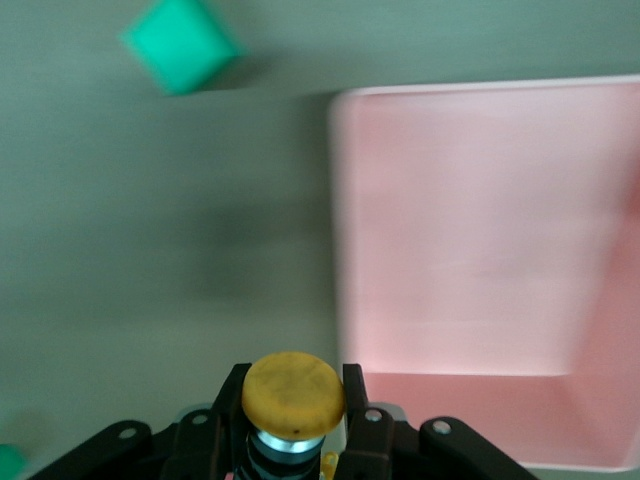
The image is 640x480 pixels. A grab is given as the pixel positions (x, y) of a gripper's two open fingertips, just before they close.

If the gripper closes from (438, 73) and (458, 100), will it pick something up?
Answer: No

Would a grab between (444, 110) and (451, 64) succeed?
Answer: Yes

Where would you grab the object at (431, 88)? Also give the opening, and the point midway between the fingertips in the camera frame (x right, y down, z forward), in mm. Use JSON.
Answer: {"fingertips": [[447, 105], [450, 68]], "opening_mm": 26, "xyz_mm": [98, -119, 297]}

